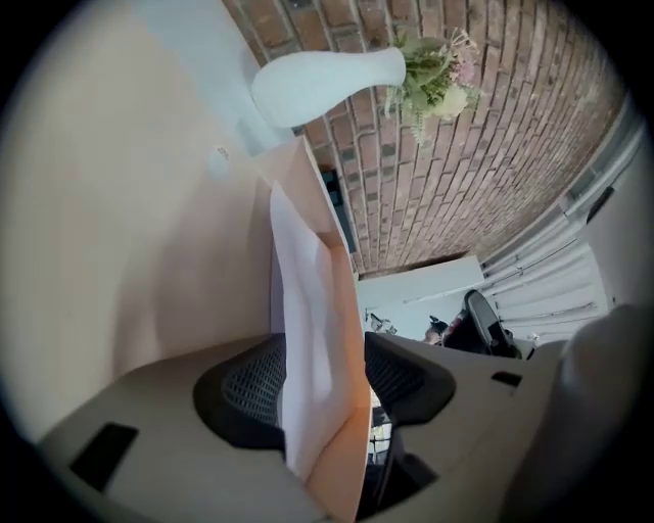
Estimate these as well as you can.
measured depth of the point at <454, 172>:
436 millimeters.
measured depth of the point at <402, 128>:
310 millimeters.
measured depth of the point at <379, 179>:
479 millimeters.
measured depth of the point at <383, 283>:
1417 millimeters.
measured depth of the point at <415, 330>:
1423 millimeters.
